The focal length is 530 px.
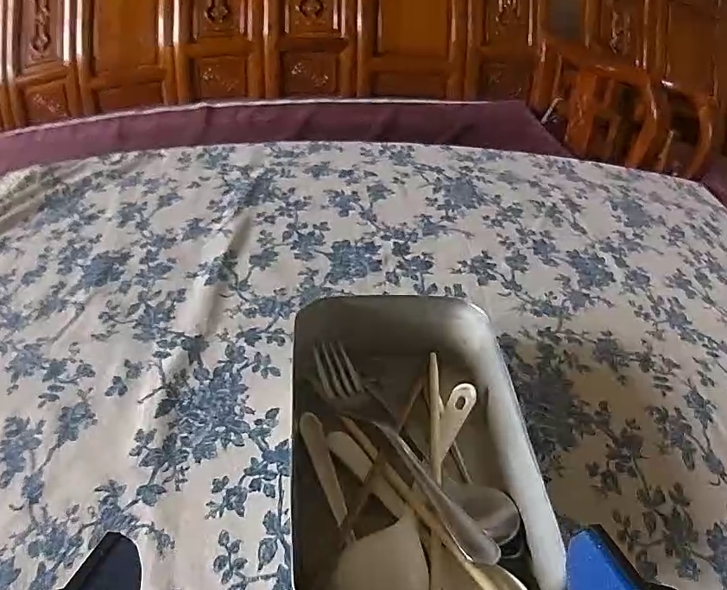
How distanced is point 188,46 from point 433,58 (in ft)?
1.945

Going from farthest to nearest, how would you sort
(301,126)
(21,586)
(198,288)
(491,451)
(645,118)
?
(301,126) > (645,118) > (198,288) > (491,451) > (21,586)

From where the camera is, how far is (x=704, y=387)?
0.367m

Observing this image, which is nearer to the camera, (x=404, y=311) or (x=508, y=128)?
(x=404, y=311)

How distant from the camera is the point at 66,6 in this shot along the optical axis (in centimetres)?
107.7

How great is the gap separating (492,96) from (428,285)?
1007 mm

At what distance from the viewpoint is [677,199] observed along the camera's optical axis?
665mm

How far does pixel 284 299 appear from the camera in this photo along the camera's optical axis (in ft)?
1.370

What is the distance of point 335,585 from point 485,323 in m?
0.182

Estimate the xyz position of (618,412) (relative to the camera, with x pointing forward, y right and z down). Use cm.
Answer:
(34.1, 18.3, 7.8)

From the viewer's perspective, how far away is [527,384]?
0.359m

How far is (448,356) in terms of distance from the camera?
14.11 inches

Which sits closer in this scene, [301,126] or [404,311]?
[404,311]

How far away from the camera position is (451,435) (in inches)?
12.14

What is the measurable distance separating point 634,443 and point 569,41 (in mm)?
1190

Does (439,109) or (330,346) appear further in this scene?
(439,109)

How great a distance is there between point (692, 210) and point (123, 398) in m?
0.727

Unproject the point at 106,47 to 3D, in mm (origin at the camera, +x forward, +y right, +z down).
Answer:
(1138, -636, -660)

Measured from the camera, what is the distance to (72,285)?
0.427 meters

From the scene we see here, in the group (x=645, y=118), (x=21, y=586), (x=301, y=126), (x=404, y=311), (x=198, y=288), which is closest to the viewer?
(x=21, y=586)

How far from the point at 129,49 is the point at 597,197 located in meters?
1.135

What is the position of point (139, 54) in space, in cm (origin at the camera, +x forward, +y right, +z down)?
(115.7, -54.7, -62.6)

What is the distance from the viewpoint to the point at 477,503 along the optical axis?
0.266 metres
